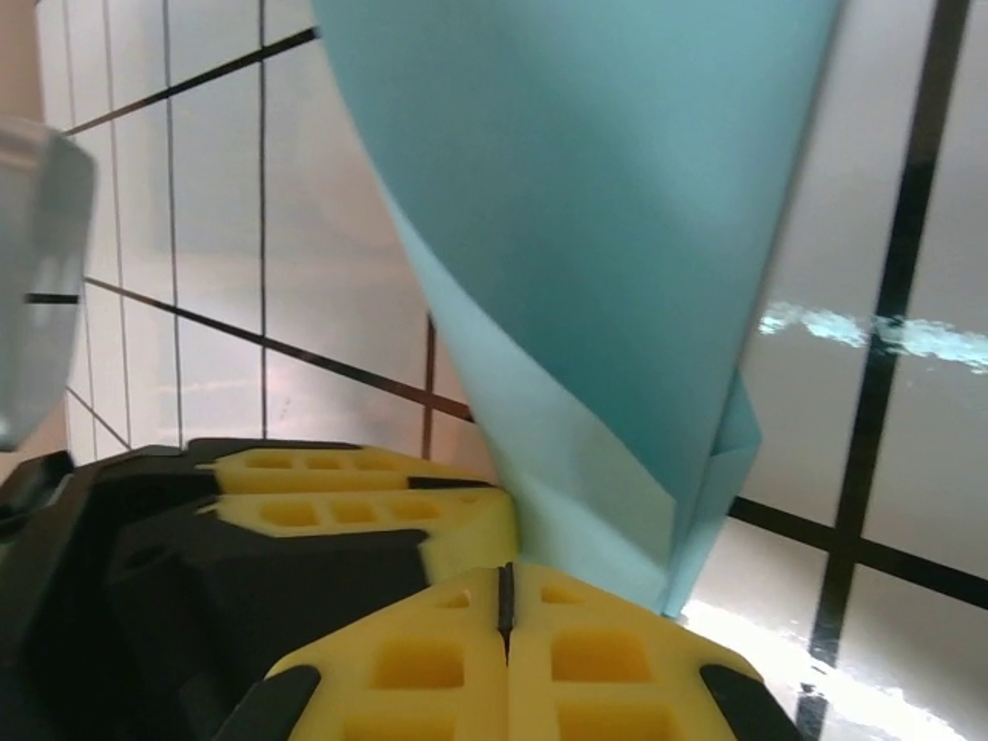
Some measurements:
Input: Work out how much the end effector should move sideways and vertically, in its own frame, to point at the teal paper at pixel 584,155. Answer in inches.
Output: right: 0.6 inches and up: 2.3 inches
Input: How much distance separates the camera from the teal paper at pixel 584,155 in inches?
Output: ~4.6 inches
